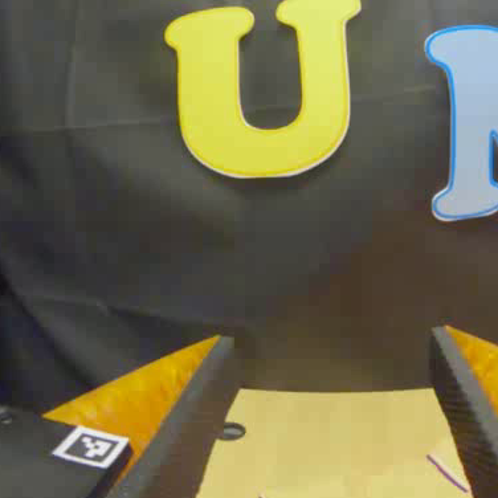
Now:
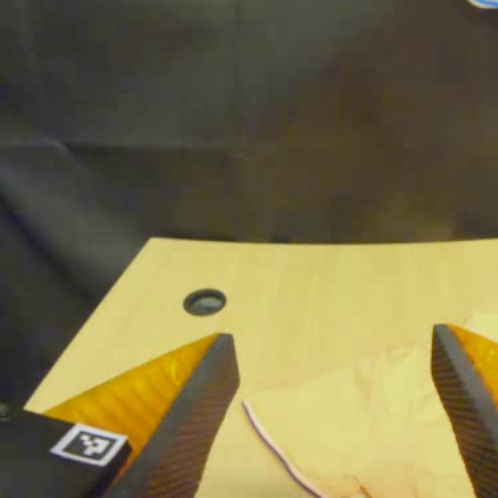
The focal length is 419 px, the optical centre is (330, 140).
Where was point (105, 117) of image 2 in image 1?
[146, 292]
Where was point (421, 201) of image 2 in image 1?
[402, 362]
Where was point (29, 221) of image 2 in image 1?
[73, 359]
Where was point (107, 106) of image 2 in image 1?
[148, 284]
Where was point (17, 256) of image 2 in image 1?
[58, 383]
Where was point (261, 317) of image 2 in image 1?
[272, 444]
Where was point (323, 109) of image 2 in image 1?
[322, 298]
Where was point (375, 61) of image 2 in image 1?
[361, 262]
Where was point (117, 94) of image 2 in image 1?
[156, 276]
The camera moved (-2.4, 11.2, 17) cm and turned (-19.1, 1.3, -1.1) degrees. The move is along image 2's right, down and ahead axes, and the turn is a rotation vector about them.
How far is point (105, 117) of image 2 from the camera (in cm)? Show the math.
In image 1: (146, 292)
Lens distortion: too large to triangulate
Depth ≈ 55.7 cm
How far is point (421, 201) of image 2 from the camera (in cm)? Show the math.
In image 1: (402, 362)
Lens distortion: too large to triangulate
Depth ≈ 57.0 cm
